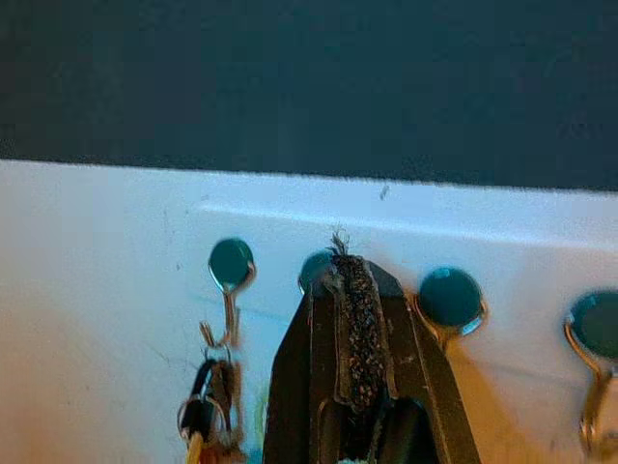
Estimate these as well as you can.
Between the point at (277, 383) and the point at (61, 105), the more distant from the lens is the point at (61, 105).
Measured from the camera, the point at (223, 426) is 160 mm away.
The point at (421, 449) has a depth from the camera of 66 mm.
